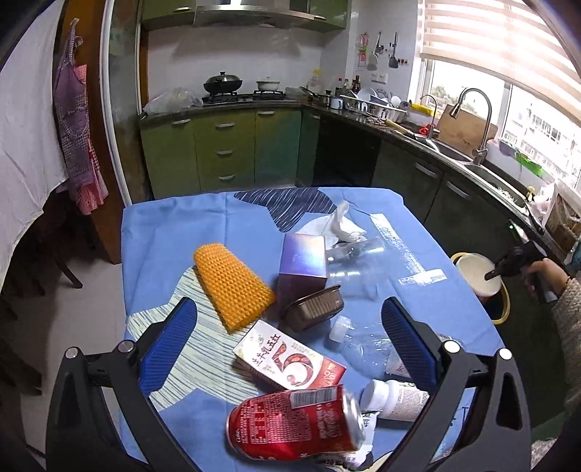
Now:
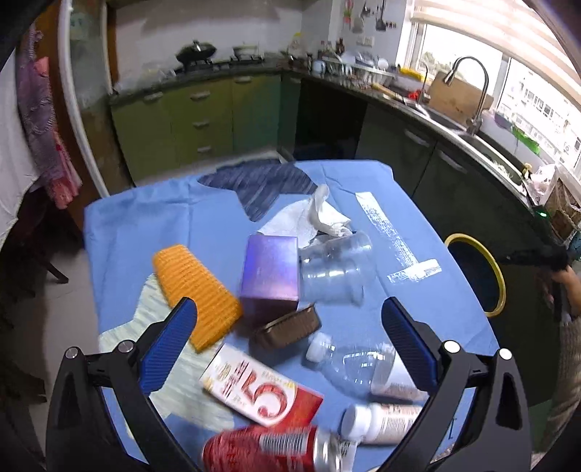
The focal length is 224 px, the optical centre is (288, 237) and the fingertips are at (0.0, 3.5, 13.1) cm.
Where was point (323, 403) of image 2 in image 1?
[346, 373]
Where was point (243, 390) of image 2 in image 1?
[273, 360]
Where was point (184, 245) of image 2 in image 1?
[222, 244]
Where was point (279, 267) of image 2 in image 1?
[312, 254]
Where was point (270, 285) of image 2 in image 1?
[305, 266]
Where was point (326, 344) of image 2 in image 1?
[346, 325]
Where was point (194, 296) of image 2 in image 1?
[230, 283]
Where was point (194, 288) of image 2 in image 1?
[232, 277]
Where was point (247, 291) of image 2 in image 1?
[285, 270]
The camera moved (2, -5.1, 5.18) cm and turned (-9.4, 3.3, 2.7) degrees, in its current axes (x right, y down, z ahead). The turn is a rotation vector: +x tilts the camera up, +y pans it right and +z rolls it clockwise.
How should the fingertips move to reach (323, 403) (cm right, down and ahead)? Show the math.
Same point in image 1: (346, 373)
Lens distortion: too large to triangulate
Depth by eye ≈ 19.0 cm
Right of the camera ≈ 3.8 cm
Down from the camera ≈ 17.8 cm
From the fingertips = (right, down, depth) − fingertips = (3.8, 17.8, 19.0) − (0.0, 3.5, 13.1) = (3.8, 14.3, 5.9) cm
Would closing now pinch that exact spot? no
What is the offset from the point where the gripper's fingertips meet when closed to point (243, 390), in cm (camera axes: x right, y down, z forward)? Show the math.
Same point in image 1: (273, 360)
Lens distortion: too large to triangulate
Depth by eye ≈ 16.9 cm
Right of the camera ≈ -4.2 cm
Down from the camera ≈ 14.2 cm
From the fingertips = (right, down, depth) − fingertips = (-4.2, 14.2, 16.9) − (0.0, 3.5, 13.1) = (-4.2, 10.7, 3.8) cm
Would closing now pinch that exact spot? no
